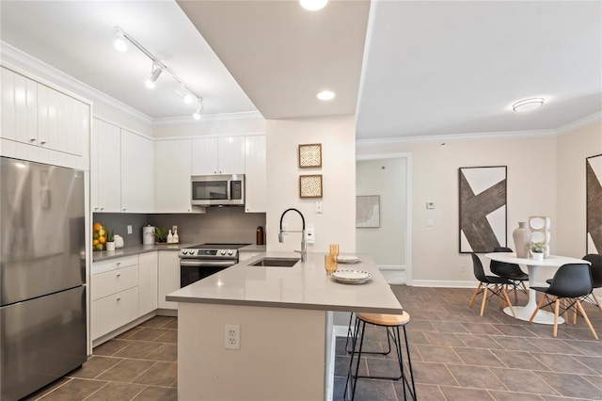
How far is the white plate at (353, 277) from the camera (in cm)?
172.4
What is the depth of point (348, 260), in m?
2.326
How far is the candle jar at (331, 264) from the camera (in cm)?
195.9
